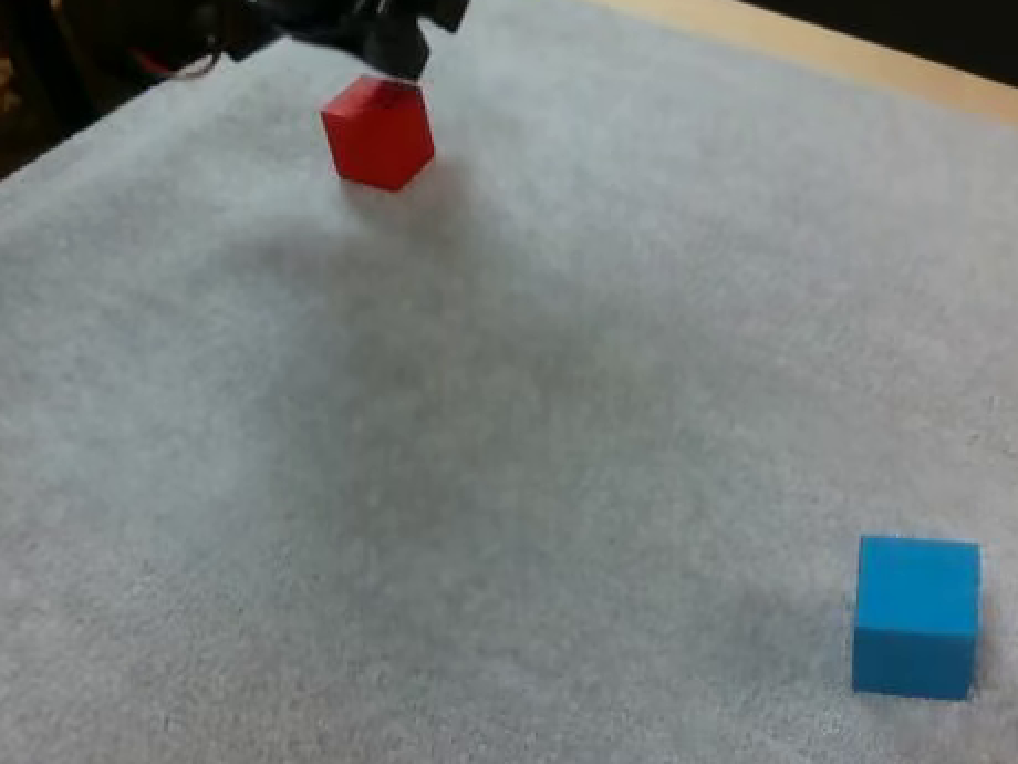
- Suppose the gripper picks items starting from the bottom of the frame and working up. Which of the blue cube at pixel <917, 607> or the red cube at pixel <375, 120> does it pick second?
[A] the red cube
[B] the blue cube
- [A] the red cube
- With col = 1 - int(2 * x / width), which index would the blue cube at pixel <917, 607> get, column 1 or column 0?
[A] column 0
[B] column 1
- [A] column 0
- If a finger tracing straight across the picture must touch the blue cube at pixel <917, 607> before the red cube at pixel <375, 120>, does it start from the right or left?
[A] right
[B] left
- [A] right
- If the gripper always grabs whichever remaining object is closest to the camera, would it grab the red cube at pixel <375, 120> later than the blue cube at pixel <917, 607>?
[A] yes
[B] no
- [A] yes
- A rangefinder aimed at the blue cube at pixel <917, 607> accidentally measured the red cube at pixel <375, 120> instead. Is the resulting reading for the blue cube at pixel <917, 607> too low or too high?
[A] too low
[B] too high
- [B] too high
